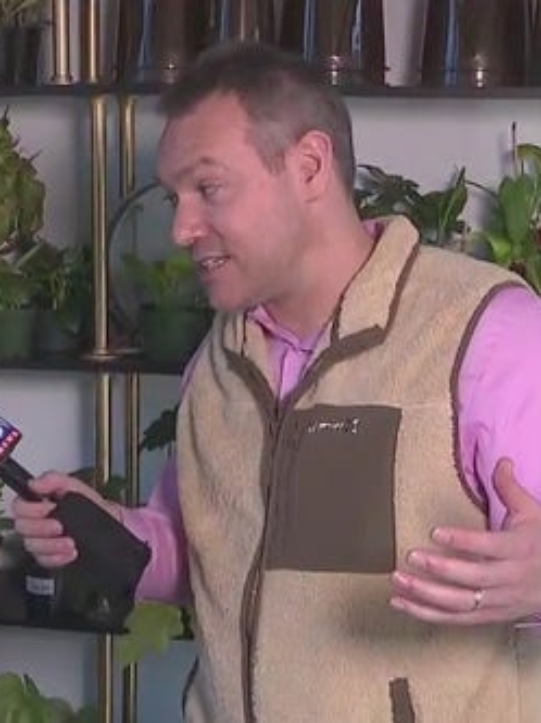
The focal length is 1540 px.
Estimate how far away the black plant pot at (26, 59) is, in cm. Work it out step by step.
Edge pixels: (23, 25), (23, 86)
True span ≈ 9.9 cm
Span in pixels = 86 - 25 = 61 px
Distance from the camera = focal length · true span / span in pixels = 1540 · 9.9 / 61 = 249.9 cm
